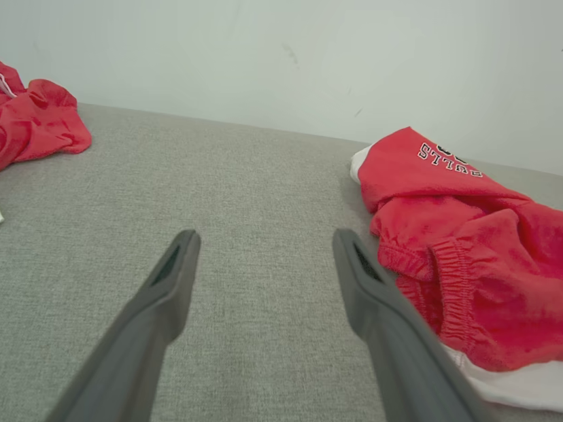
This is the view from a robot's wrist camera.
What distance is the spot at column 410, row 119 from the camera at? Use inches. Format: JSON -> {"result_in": 27.9}
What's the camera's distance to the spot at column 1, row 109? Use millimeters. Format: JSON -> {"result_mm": 283}
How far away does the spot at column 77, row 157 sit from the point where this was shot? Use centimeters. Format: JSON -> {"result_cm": 28.9}
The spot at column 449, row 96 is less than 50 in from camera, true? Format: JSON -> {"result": true}
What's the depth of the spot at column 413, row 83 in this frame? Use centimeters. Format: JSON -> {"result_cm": 67.0}
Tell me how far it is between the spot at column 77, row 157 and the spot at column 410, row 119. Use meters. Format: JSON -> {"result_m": 0.634}
